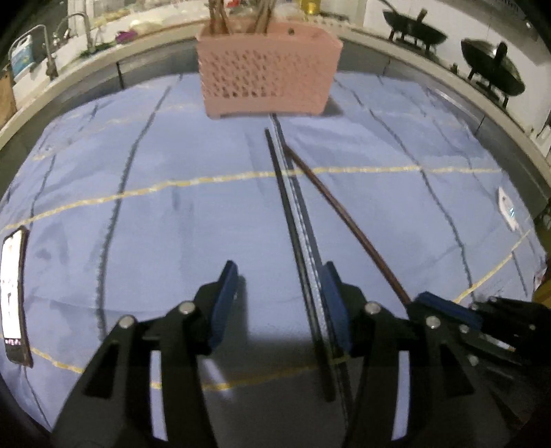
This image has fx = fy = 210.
Input: What's the distance to pixel (289, 169) from the camera position? Reply in plain English.
Output: The depth of pixel (289, 169) is 18.8 cm.
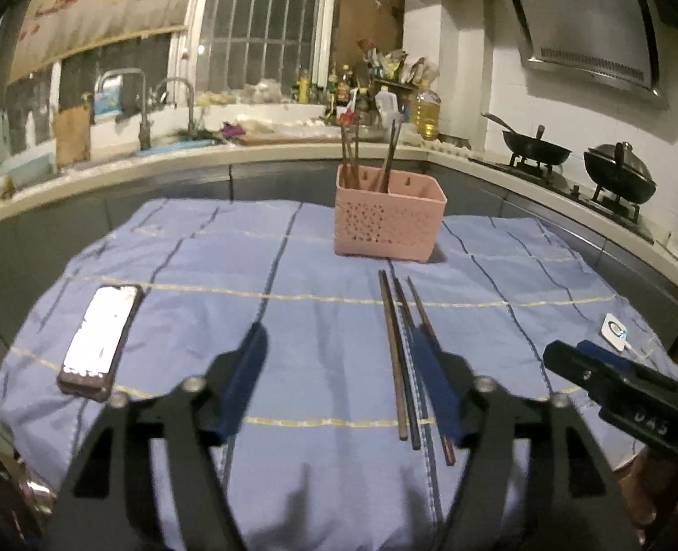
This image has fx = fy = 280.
Input: What's the distance to pixel (208, 242) from the camera position? Reply in plain English.
Output: The depth of pixel (208, 242) is 39.9 cm.
